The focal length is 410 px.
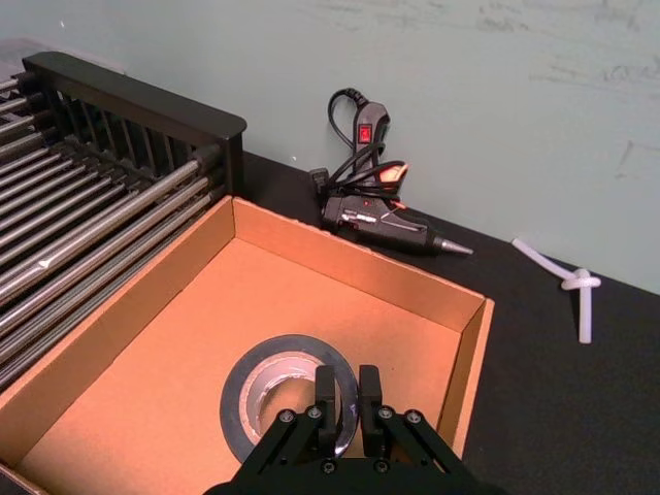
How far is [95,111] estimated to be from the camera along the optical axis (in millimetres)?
341

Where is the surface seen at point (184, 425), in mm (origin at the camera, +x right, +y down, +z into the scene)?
(-81, 94, 220)

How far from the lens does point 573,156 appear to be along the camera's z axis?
11.34 inches

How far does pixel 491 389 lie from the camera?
255 millimetres

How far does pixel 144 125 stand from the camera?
1.005 ft

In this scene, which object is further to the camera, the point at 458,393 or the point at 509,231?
the point at 509,231

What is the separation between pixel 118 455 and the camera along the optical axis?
20.7cm

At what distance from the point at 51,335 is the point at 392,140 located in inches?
10.87

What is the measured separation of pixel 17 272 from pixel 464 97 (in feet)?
0.964

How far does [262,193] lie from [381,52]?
0.159 m

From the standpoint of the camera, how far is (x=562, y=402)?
25.3 cm

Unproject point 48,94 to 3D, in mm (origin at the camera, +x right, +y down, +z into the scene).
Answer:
(-246, -138, 348)

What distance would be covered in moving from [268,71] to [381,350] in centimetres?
25.8

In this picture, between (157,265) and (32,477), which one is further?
(157,265)

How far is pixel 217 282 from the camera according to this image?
0.294m

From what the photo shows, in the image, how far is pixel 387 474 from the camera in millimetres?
117

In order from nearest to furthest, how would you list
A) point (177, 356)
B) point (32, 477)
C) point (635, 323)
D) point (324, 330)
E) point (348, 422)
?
point (348, 422), point (32, 477), point (177, 356), point (324, 330), point (635, 323)

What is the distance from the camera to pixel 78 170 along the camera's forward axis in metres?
0.353

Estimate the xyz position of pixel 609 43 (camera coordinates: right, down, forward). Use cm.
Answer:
(16.6, -12.6, 24.1)

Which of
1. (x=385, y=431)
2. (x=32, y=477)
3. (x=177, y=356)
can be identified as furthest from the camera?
(x=177, y=356)

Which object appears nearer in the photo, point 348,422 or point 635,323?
point 348,422

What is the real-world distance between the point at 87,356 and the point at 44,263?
2.28 inches

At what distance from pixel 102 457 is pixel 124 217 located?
12.7 centimetres
